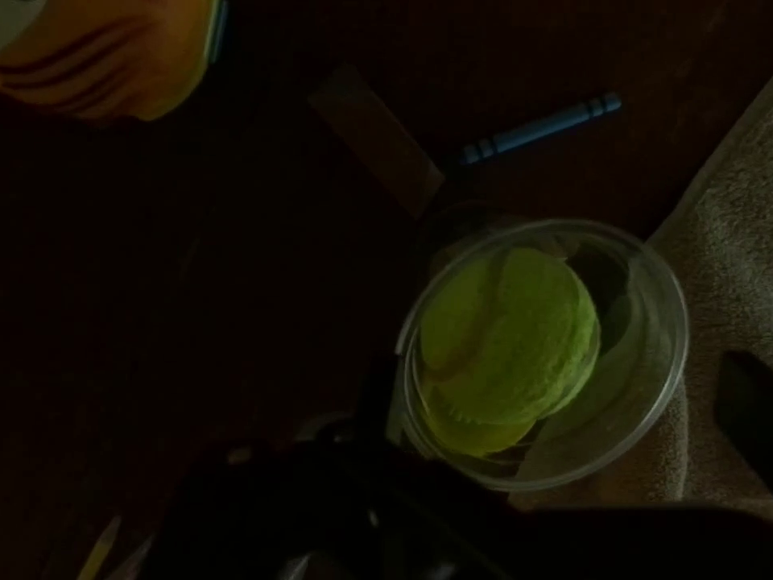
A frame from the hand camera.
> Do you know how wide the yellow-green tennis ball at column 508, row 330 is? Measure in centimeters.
About 5.7 cm
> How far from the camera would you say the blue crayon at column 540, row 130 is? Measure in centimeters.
About 26.1 cm
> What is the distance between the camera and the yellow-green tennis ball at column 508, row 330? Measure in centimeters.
About 18.4 cm
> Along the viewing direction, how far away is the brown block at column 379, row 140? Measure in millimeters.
About 234 mm
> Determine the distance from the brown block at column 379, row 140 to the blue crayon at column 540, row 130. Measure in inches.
About 2.9 in
